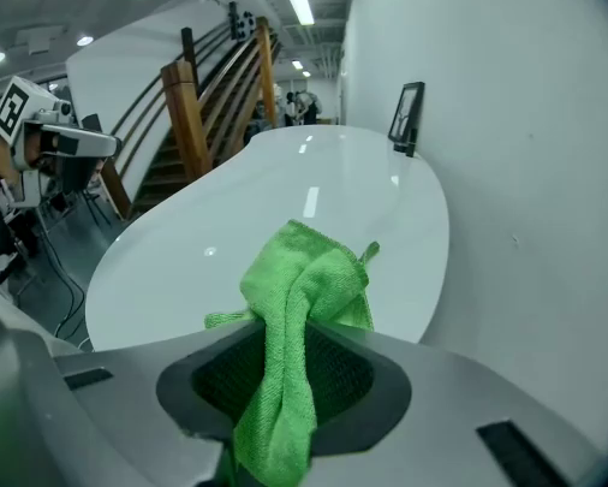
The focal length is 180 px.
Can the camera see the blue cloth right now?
no
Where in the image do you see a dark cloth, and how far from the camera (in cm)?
I can't spot any dark cloth.
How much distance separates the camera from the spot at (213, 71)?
The camera is 230.9 cm from the spot at (213, 71).
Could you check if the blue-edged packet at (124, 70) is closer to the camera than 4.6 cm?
I don't see any blue-edged packet in this image.
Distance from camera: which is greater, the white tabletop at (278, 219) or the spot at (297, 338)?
The white tabletop at (278, 219) is deeper.
